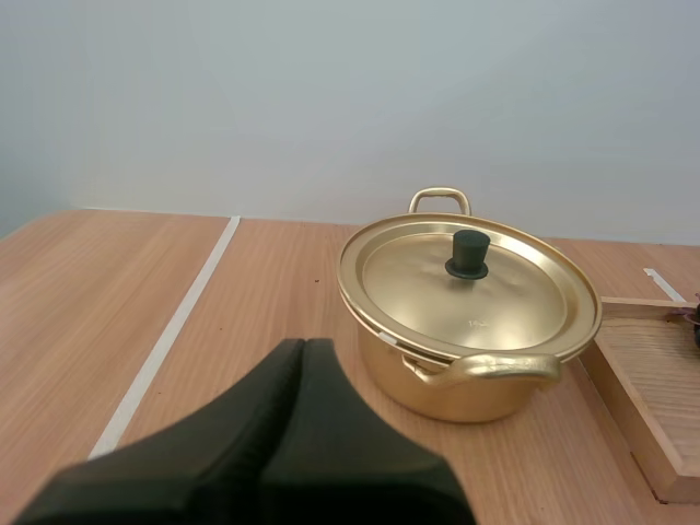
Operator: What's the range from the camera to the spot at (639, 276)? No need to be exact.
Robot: 43 cm
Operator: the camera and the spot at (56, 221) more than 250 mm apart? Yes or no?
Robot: Yes
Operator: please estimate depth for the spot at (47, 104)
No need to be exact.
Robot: 43 cm
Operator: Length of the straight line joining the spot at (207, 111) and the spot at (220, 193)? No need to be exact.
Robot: 9 cm
